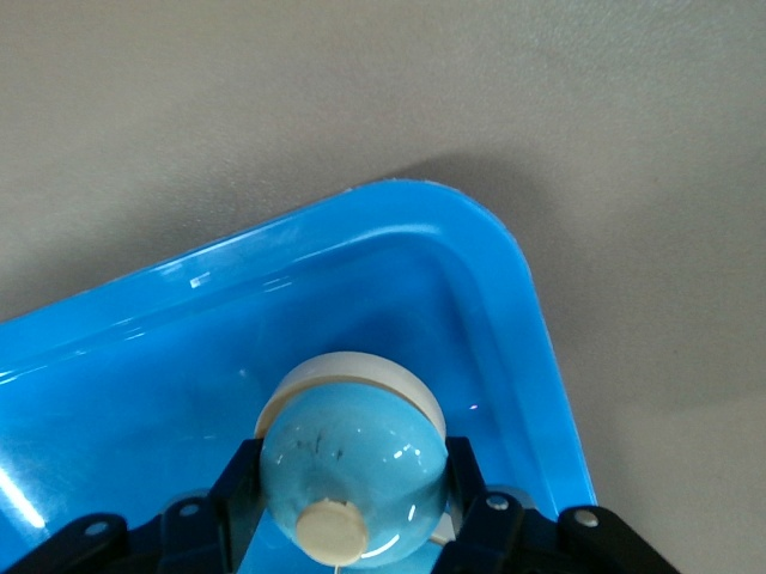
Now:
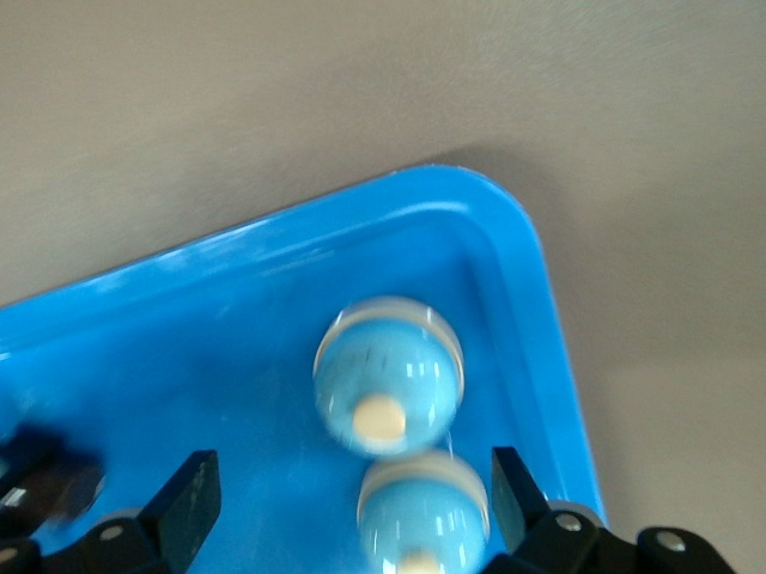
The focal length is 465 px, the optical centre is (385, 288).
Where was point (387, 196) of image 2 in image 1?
[343, 219]
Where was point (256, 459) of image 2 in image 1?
hidden
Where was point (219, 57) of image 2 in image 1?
[151, 61]
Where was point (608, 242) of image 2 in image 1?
[612, 261]
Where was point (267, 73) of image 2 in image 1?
[206, 78]
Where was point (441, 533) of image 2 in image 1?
out of view
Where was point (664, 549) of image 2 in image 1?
on the gripper
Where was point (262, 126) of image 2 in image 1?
[205, 139]
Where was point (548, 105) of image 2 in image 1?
[535, 104]
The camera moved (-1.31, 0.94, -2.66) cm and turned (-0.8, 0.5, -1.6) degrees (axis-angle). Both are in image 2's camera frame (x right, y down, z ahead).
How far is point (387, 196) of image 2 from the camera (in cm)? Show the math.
Match in image 1: (343, 219)
Lens distortion: small
Without the rotation = (343, 219) rotated by (0.8, -0.5, 1.6) degrees = (341, 211)
Shift in x = 341 − 387 = -46 px
Pixels from centre = 341 − 385 = -44 px
Depth = (focal length × move right − pixels from centre × move ahead) / shift = (465 × (-1.31) − (-44) × (-2.66)) / (-46) = (-609.15 − 117.04) / (-46) = -726.19 / (-46) = 15.8 cm
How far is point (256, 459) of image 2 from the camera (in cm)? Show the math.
Match in image 1: hidden, so can't triangulate
Depth ≈ 24.2 cm
